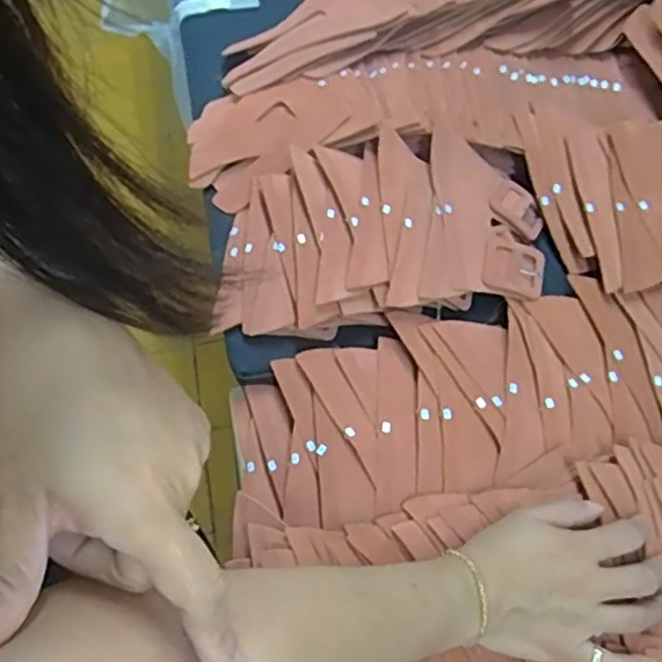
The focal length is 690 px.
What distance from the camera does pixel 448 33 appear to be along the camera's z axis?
2.210ft

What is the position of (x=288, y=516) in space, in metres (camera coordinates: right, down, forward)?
(-0.032, 0.140, 0.521)

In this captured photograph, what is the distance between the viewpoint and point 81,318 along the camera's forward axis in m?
0.245

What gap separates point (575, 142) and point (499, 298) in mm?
160

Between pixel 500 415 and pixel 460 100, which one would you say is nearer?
pixel 500 415

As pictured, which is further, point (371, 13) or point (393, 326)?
point (371, 13)

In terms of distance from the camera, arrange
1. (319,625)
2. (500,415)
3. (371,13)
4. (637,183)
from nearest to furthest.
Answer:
1. (319,625)
2. (500,415)
3. (637,183)
4. (371,13)

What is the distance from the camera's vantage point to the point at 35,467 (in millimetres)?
219

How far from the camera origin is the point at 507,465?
0.504 meters

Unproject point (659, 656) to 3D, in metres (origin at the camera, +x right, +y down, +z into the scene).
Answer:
(0.212, 0.210, 0.430)

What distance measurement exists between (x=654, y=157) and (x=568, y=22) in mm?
159

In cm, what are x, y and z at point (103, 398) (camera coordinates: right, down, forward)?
(-7.5, 2.2, 23.3)

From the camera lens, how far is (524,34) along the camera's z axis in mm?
660

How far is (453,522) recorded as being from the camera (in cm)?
47.8

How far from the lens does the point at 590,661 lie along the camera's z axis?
0.418m

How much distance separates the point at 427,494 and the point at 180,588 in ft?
0.981

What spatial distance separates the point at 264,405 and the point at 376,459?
0.110m

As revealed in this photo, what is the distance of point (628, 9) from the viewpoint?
659 millimetres

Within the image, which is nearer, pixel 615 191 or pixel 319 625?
pixel 319 625

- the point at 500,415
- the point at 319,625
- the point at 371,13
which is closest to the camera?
the point at 319,625

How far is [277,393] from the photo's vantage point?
22.42 inches

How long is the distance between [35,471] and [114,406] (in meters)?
0.031
